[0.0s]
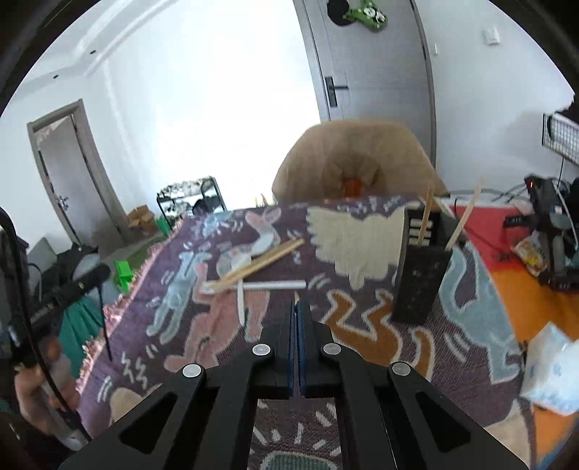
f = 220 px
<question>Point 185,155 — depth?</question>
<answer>69.9 in</answer>
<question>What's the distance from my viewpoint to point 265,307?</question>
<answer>12.4 in</answer>
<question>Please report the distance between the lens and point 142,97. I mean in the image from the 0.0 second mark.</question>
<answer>54.7 in</answer>
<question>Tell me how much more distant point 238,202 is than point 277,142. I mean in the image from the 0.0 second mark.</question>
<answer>17.1 in</answer>
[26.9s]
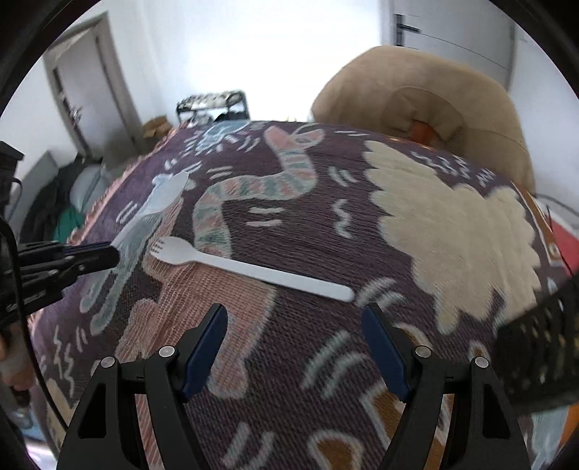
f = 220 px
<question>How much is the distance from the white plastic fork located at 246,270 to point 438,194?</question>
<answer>8.6 in</answer>
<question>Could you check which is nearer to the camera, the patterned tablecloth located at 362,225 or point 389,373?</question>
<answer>point 389,373</answer>
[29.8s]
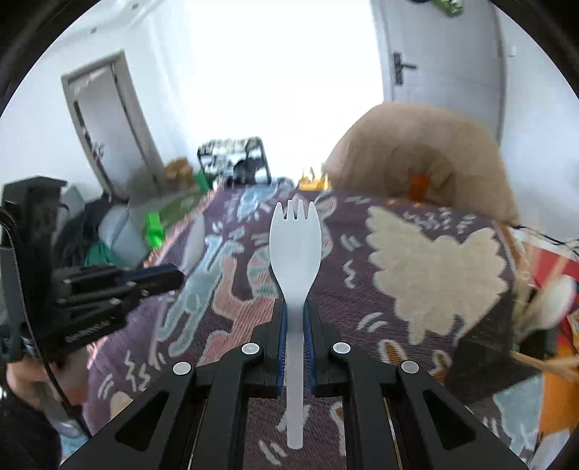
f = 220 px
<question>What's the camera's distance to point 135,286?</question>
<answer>5.2 in</answer>
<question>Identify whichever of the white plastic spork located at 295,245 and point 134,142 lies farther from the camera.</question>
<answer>point 134,142</answer>
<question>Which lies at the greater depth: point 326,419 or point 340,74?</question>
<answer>point 340,74</answer>
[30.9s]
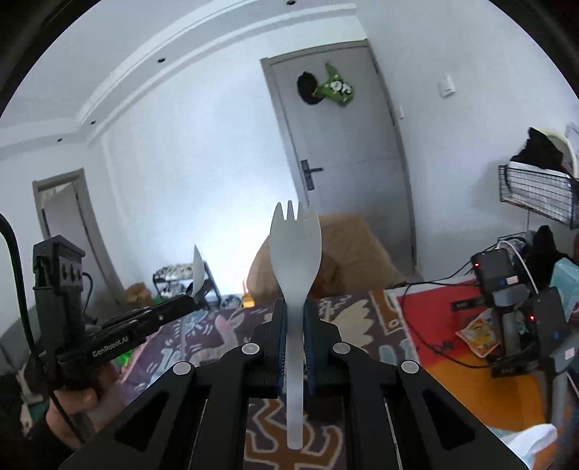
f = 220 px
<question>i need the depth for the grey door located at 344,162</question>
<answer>61.3 in</answer>
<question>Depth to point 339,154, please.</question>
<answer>60.5 in</answer>
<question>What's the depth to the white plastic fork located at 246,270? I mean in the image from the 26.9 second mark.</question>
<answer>6.7 in</answer>
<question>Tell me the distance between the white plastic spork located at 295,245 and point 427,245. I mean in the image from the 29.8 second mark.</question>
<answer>11.1 in</answer>
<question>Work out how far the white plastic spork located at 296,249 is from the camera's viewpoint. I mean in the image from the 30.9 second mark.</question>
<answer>4.7 in</answer>
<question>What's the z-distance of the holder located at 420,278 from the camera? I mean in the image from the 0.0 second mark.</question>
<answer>7.8 in</answer>
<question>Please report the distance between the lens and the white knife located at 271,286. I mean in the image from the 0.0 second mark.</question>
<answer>13.6 in</answer>
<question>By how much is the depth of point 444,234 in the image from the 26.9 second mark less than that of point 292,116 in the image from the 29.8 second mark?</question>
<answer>52.5 in</answer>
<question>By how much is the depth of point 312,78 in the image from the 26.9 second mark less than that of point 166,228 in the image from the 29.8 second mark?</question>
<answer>27.3 in</answer>
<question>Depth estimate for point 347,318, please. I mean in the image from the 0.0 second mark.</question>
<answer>10.8 in</answer>
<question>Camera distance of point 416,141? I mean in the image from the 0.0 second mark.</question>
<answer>20.4 in</answer>
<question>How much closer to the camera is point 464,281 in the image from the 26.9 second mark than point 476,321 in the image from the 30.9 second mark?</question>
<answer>6.8 in</answer>
